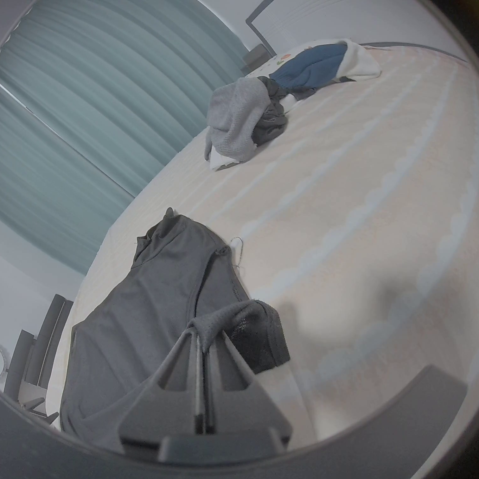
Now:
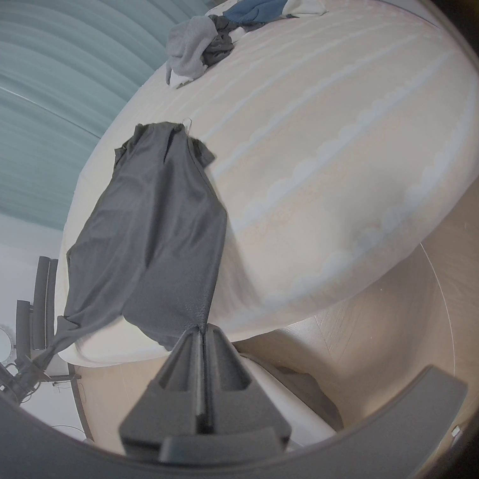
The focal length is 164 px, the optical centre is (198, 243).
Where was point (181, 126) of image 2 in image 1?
[225, 245]
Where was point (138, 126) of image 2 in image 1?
[168, 212]
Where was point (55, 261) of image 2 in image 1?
[69, 303]
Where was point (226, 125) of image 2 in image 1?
[308, 288]
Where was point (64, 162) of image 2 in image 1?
[97, 212]
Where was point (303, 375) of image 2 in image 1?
out of view
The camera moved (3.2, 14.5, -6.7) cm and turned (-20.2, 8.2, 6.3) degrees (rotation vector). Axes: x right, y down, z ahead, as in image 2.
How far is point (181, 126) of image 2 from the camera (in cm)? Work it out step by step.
In image 1: (225, 245)
Lens distortion: too large to triangulate
Depth by eye ≈ 25.5 cm
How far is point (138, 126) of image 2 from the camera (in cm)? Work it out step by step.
In image 1: (168, 212)
Lens distortion: too large to triangulate
Depth by eye ≈ 36.1 cm
